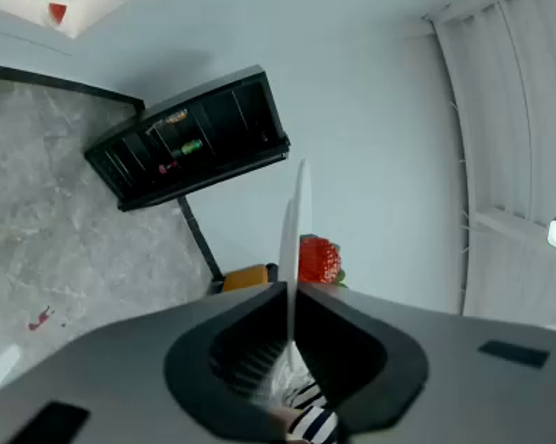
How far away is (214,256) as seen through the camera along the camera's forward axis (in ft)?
6.665

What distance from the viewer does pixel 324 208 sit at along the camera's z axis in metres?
1.774

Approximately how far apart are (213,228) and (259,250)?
469mm

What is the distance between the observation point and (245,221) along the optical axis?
1878mm

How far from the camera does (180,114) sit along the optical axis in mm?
1050

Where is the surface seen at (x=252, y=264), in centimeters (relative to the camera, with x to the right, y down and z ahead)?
(-24.0, 41.0, 203.5)

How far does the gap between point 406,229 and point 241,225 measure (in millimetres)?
1522

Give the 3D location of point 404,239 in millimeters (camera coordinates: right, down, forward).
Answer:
(1198, 202, 1852)

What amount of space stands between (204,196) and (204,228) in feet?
1.018

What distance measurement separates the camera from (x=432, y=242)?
1858 mm

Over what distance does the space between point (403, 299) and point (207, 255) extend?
211.3cm

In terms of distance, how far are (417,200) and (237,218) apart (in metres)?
1.638

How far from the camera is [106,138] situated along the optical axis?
0.919 meters

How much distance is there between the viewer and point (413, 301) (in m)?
2.138

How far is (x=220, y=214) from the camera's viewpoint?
1868 millimetres

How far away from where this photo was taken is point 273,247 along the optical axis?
6.408 feet

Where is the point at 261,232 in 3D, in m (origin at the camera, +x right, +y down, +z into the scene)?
(-0.150, 0.096, 1.906)
